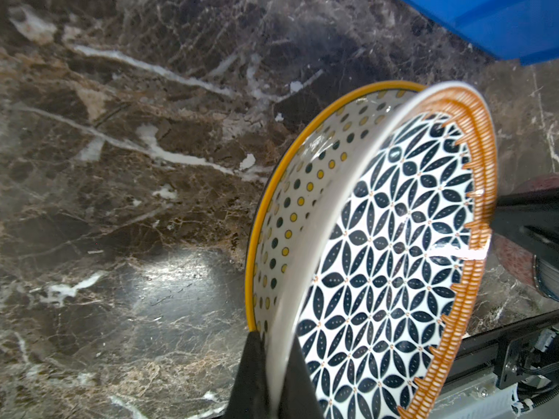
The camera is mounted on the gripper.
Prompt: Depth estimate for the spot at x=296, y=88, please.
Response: 0.168 m

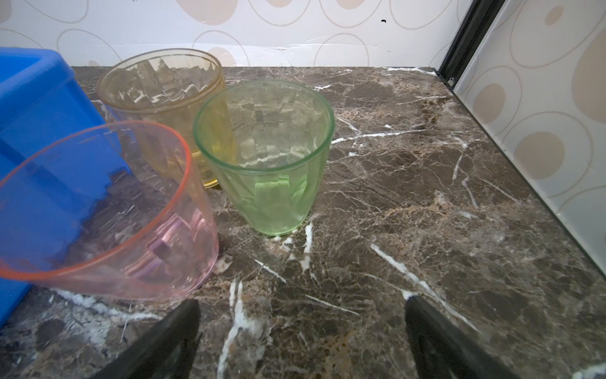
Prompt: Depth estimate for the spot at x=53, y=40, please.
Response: 0.354 m

